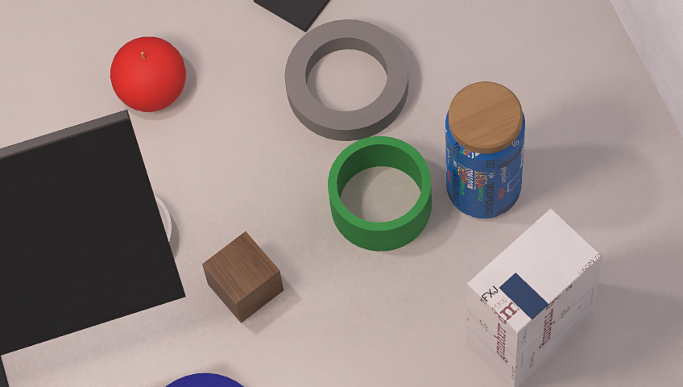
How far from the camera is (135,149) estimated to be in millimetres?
1609

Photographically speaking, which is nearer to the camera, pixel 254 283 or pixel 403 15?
pixel 254 283

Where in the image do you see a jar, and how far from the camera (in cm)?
[484, 149], 187.8 cm

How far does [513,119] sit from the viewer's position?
188.3 cm

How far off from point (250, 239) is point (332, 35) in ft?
0.744

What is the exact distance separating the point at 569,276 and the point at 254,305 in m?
0.302

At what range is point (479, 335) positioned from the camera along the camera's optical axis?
191.1 cm

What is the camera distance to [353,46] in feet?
6.833

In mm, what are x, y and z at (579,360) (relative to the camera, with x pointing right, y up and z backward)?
(209, -147, -1955)

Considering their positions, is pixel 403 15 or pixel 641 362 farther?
pixel 403 15

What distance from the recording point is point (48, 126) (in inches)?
81.58

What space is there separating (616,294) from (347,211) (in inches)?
9.84

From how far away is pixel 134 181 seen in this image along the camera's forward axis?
1.654 metres

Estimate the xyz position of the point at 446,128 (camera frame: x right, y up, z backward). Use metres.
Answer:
(0.090, 0.055, -1.904)

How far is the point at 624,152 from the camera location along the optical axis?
2.033 metres

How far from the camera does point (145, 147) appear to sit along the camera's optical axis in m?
2.058

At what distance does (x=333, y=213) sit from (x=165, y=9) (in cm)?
27.6
